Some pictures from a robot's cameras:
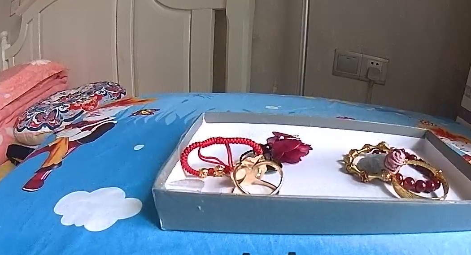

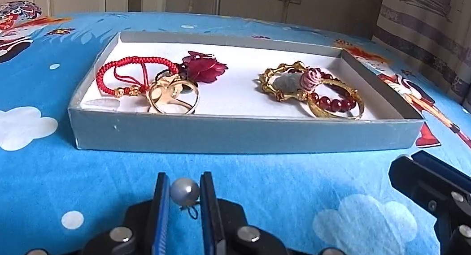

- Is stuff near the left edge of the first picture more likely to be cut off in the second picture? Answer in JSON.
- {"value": "yes"}
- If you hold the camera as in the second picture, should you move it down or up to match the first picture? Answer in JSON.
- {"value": "up"}
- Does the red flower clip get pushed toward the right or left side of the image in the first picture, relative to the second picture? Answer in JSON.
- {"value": "right"}
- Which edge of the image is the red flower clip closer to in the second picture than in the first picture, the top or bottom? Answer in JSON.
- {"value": "top"}
